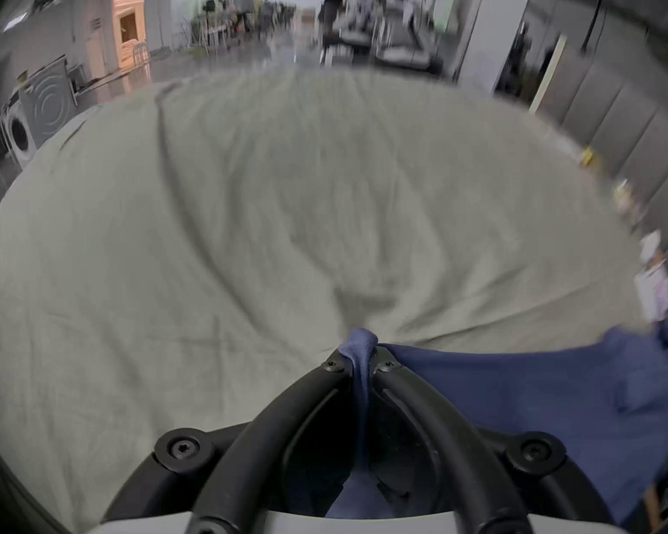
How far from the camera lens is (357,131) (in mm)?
380

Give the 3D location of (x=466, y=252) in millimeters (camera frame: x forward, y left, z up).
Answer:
(257, -153, 15)

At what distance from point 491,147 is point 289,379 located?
626 mm

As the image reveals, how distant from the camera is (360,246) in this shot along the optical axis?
0.240 m

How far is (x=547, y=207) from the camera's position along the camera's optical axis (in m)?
0.358

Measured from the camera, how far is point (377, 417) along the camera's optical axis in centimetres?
8.4

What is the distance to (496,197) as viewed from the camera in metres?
0.336

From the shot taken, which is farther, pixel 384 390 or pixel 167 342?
pixel 167 342

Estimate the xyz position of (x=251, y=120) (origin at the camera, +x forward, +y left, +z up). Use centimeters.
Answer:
(36.4, 15.2, 25.1)

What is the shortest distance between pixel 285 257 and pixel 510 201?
0.378m

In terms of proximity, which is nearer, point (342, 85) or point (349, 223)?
point (349, 223)

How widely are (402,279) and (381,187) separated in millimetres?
134

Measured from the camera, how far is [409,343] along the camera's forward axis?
192 mm

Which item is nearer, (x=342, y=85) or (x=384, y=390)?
(x=384, y=390)

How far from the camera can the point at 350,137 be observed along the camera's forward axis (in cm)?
36.5

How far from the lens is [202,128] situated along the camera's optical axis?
33.7 centimetres

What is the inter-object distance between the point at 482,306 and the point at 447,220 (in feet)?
0.394

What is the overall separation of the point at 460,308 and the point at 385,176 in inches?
7.80

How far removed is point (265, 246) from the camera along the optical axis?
0.736 feet

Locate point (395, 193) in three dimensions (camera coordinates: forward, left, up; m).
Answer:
(0.296, -0.078, 0.094)

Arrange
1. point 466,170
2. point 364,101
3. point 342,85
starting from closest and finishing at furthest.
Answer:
point 466,170 < point 364,101 < point 342,85

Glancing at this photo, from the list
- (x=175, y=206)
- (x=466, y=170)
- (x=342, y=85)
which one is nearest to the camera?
(x=175, y=206)

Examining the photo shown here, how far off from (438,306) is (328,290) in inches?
4.05
